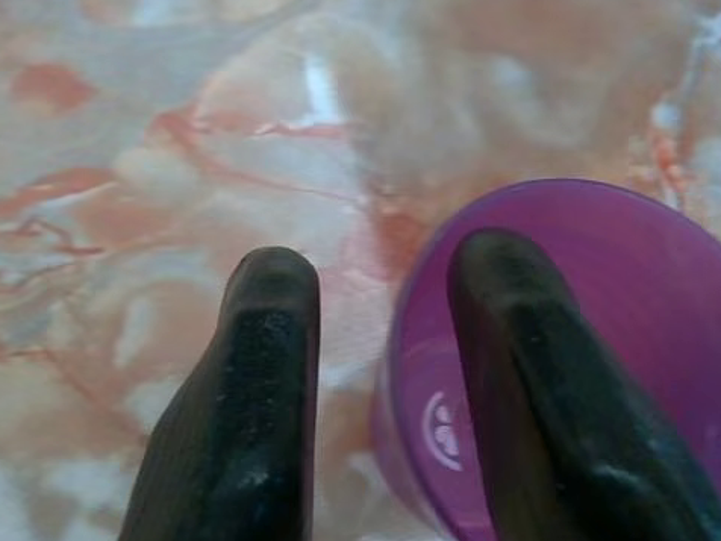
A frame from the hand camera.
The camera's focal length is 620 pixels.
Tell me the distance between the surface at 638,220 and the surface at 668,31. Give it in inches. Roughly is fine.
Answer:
Somewhere around 7 in.
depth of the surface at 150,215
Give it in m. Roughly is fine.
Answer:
0.20 m from the camera.
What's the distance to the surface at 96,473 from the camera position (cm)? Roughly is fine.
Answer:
Its depth is about 17 cm.
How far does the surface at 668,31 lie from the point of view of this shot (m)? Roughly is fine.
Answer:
About 0.26 m from the camera.
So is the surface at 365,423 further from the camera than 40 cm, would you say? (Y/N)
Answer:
N
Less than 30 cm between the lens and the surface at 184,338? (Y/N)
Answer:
Y
